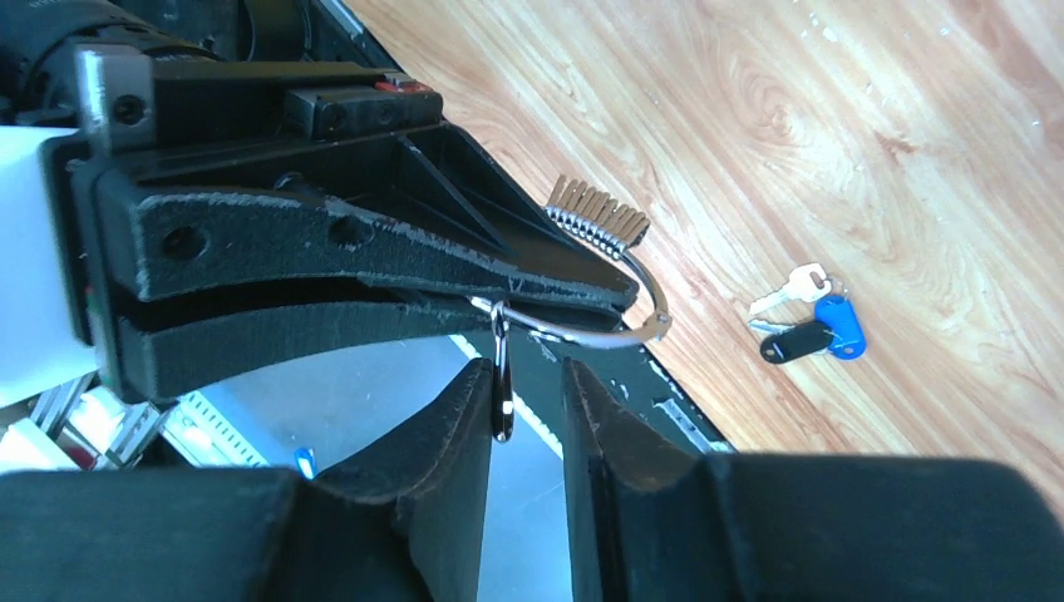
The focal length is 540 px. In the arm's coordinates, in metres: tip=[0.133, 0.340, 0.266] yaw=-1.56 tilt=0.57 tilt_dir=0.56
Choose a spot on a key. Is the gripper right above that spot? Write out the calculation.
Key: at (799, 289)
Spot straight below the gripper: (639, 188)
Error right in the image ≈ 0.110 m
Error up in the image ≈ -0.061 m
Image right, in the arm's axes = (cos(yaw), sin(yaw)) = (cos(-1.56), sin(-1.56)) = (0.011, -1.000)
Image up, in the arm's axes = (-sin(yaw), cos(yaw)) = (1.000, 0.011)
Move = error right · image right + error up · image up = 0.110 · (0.011, -1.000) + (-0.061) · (1.000, 0.011) = (-0.060, -0.111) m
New position = tip + move = (0.133, 0.340) + (-0.060, -0.111) = (0.073, 0.229) m
Length of the move = √((-0.060)² + (-0.111)²) = 0.126 m
Lined up (within 0.02 m)? 0.126 ≥ 0.02, so no
